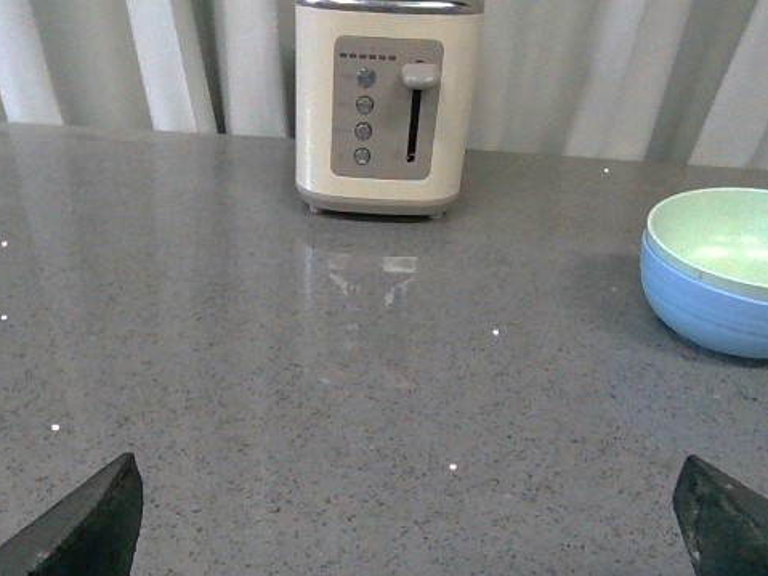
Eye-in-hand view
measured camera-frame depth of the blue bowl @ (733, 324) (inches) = 14.6
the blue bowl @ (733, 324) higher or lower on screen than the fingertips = higher
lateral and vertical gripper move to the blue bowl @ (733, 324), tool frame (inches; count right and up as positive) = (+8.7, -4.2)
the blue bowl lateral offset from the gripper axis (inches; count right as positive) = +8.7
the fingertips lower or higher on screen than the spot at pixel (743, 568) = higher
